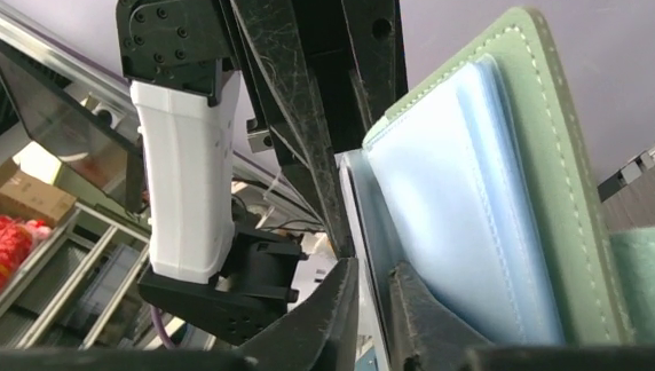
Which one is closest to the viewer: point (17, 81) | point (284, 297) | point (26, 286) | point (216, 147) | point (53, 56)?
point (216, 147)

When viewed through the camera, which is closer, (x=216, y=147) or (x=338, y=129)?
(x=338, y=129)

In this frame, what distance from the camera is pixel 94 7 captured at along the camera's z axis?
2.177 feet

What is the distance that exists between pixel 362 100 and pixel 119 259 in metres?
4.190

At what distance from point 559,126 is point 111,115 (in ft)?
2.353

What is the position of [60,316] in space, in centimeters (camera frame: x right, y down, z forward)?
(-187.2, 93.3, 366.0)

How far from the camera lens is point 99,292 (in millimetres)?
3828

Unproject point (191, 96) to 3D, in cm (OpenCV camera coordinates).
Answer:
(-8.2, -5.4, 31.7)

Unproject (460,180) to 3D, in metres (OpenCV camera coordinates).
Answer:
(0.029, -0.001, 0.105)

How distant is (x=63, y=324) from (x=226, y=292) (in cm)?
377.8

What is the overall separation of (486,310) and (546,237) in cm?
2.3

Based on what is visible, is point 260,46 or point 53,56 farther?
point 53,56

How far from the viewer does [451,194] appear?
4.28 inches

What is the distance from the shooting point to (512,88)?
9.2cm

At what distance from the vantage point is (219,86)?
0.318 meters

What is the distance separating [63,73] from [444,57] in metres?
0.500

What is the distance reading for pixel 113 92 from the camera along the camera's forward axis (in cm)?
70.5

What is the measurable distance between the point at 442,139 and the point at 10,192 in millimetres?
4412

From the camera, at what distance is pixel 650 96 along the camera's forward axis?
23.56 inches

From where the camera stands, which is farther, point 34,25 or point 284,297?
point 34,25

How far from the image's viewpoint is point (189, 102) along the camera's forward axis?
1.050 feet

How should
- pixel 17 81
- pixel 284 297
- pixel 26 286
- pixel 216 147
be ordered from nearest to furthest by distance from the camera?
pixel 216 147 → pixel 284 297 → pixel 17 81 → pixel 26 286

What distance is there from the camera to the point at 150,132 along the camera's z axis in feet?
1.111
